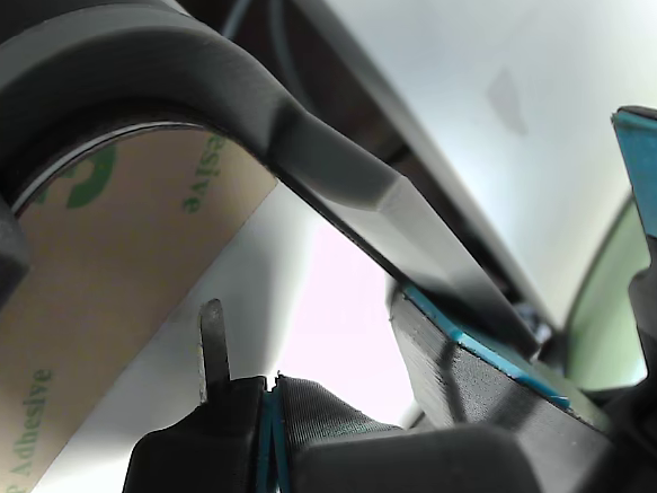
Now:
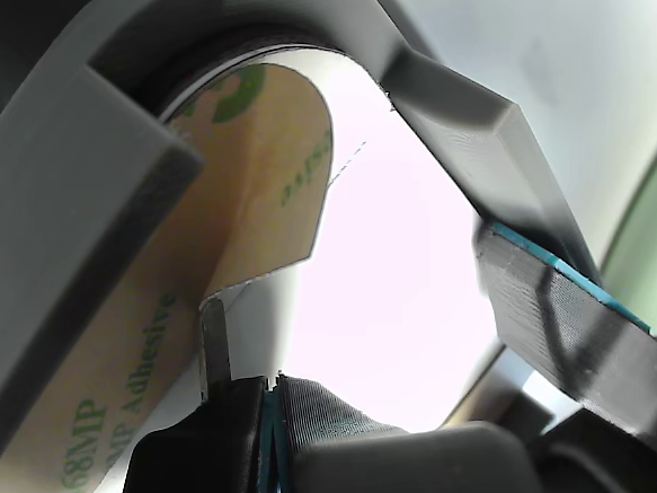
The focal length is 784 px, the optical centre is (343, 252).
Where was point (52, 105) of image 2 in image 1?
out of view
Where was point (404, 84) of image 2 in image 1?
[291, 151]
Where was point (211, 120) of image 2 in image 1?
[65, 206]
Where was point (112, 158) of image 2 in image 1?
out of view
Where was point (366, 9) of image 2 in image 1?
[247, 75]
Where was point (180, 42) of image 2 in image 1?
[40, 123]
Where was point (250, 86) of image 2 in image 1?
[104, 168]
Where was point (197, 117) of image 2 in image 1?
[50, 204]
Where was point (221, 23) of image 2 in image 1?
[82, 101]
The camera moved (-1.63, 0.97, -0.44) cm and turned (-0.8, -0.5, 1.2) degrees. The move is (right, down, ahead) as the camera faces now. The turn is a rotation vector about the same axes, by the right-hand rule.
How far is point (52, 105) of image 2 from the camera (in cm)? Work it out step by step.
Match in image 1: out of view, so can't triangulate
Estimated depth: about 8.1 cm
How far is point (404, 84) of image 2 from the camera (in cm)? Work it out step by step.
Match in image 1: (291, 151)
Lens distortion: small
Without the rotation = (291, 151) rotated by (0.8, 0.5, -1.2) degrees = (296, 141)
Parallax in x = 296 - 404 = -108 px
Pixels from centre = 296 - 343 = -47 px
Depth = (focal length * move right - pixels from centre * move ahead) / parallax = (784 * (-1.63) - (-47) * (-0.44)) / (-108) = (-1277.92 - 20.68) / (-108) = -1298.6 / (-108) = 12.0 cm
